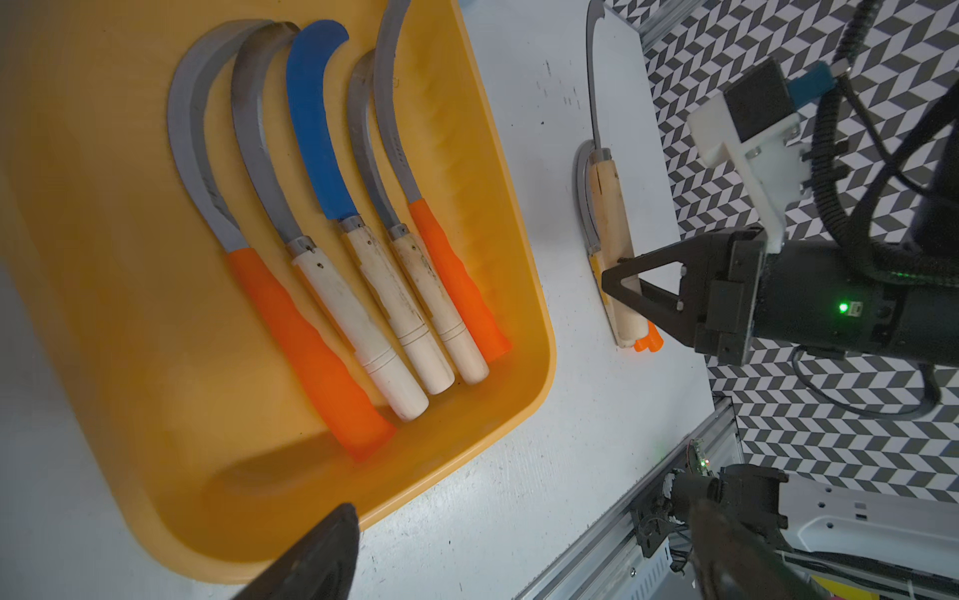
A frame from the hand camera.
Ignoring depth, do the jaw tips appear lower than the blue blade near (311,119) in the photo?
yes
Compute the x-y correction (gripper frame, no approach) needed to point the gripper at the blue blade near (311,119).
132mm to the left, 96mm up
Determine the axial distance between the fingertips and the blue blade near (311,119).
209mm
